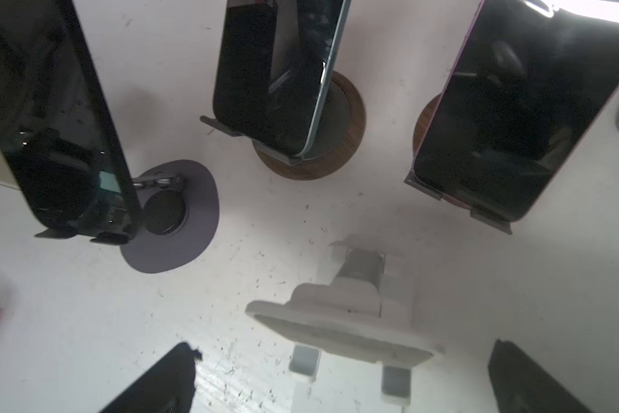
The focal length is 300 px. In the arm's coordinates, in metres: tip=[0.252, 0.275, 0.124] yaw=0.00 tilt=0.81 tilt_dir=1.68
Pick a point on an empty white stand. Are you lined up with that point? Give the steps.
Empty white stand: at (350, 329)
Going straight down, the gripper lands at: (361, 326)
Offset right in the image ≈ 0.002 m
Offset up in the image ≈ 0.008 m
Image right, in the arm's axes = (cos(yaw), sin(yaw)) = (cos(0.00), sin(0.00)) = (1.000, 0.000)
Image up, in the arm's axes = (-sin(yaw), cos(yaw)) = (0.000, 1.000)
Move = offset right × image right + offset up × image up = 0.002 × (1.000, 0.000) + 0.008 × (0.000, 1.000) = (0.002, 0.008) m
Goal = tip + move = (0.252, 0.275) + (0.002, 0.008) = (0.254, 0.283) m
Length of the move = √(0.002² + 0.008²) = 0.008 m
Lined up (within 0.02 m)? 0.008 < 0.02, so yes
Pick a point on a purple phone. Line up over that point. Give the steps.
Purple phone: at (546, 81)
Going straight down, the gripper lands at: (361, 326)
Offset right in the image ≈ 0.095 m
Offset up in the image ≈ 0.108 m
Image right, in the arm's axes = (cos(yaw), sin(yaw)) = (cos(0.00), sin(0.00)) = (1.000, 0.000)
Image up, in the arm's axes = (-sin(yaw), cos(yaw)) = (0.000, 1.000)
Move = offset right × image right + offset up × image up = 0.095 × (1.000, 0.000) + 0.108 × (0.000, 1.000) = (0.095, 0.108) m
Goal = tip + move = (0.252, 0.275) + (0.095, 0.108) = (0.347, 0.383) m
Length of the move = √(0.095² + 0.108²) = 0.144 m
Lined up before moving (within 0.02 m)? 0.144 ≥ 0.02, so no
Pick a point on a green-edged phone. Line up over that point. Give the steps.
Green-edged phone: at (280, 35)
Going straight down, the gripper lands at: (361, 326)
Offset right in the image ≈ -0.037 m
Offset up in the image ≈ 0.143 m
Image right, in the arm's axes = (cos(yaw), sin(yaw)) = (cos(0.00), sin(0.00)) = (1.000, 0.000)
Image up, in the arm's axes = (-sin(yaw), cos(yaw)) = (0.000, 1.000)
Move = offset right × image right + offset up × image up = -0.037 × (1.000, 0.000) + 0.143 × (0.000, 1.000) = (-0.037, 0.143) m
Goal = tip + move = (0.252, 0.275) + (-0.037, 0.143) = (0.215, 0.418) m
Length of the move = √((-0.037)² + 0.143²) = 0.148 m
Lined up before moving (within 0.02 m)? 0.148 ≥ 0.02, so no
